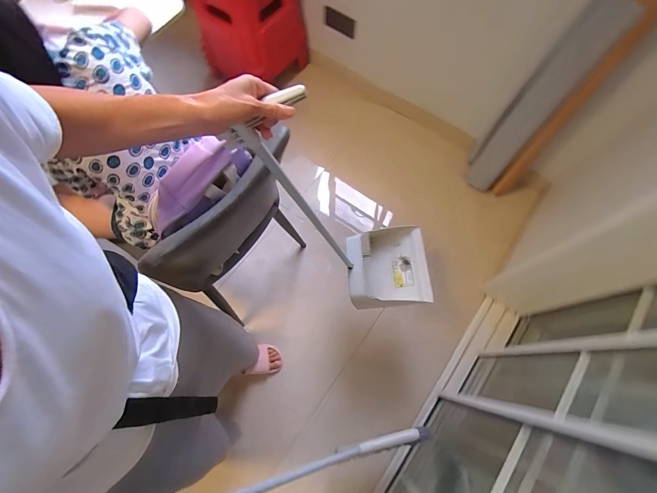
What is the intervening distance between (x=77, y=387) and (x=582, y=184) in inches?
67.69

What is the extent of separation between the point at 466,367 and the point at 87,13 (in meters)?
1.611

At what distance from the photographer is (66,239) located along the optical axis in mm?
252

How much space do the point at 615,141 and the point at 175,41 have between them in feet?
5.891

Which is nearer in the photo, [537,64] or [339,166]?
[537,64]

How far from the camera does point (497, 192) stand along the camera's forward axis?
58.87 inches

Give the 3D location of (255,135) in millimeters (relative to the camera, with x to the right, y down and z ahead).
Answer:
(-109, -165, 480)

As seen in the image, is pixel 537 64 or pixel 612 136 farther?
pixel 612 136

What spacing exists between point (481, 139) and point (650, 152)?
58.1 centimetres

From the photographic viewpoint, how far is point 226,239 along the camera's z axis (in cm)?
74.1

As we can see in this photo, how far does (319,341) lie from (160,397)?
2.913 feet

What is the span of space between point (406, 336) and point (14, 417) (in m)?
1.156

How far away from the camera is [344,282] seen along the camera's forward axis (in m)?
1.296

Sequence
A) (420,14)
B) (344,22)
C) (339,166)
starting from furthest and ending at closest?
(339,166)
(344,22)
(420,14)

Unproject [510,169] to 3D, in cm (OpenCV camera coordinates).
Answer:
(79.2, -33.5, 140.1)

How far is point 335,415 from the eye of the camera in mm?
1164

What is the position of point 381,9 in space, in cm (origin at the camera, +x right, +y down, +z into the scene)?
(20.3, -91.5, 124.1)

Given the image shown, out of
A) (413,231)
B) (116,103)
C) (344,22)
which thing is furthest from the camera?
(344,22)

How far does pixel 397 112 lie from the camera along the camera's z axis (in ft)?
5.117

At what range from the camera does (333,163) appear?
6.221 feet

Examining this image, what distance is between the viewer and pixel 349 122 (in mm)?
1725

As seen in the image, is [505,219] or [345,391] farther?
[505,219]

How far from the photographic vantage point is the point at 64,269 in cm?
24.7
